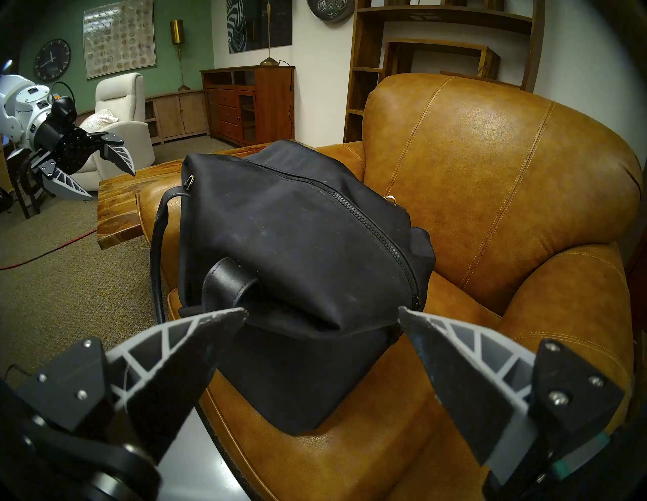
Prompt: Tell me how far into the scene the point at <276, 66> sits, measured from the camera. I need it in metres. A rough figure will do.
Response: approx. 2.2 m

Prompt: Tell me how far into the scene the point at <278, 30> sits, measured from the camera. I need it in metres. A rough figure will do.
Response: approx. 2.3 m

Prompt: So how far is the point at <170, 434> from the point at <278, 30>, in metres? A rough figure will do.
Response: approx. 3.2 m

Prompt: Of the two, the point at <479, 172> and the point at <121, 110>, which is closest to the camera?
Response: the point at <479, 172>

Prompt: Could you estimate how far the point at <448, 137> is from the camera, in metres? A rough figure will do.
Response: approx. 0.6 m

